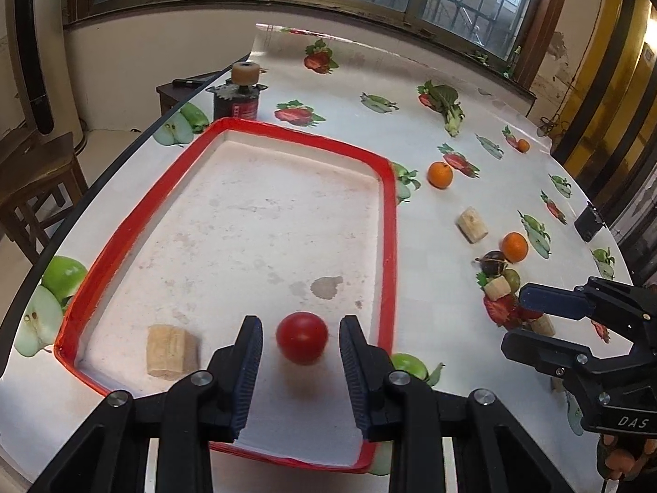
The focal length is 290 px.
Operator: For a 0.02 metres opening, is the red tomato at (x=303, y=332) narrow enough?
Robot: No
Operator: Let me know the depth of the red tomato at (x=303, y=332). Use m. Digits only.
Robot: 0.167
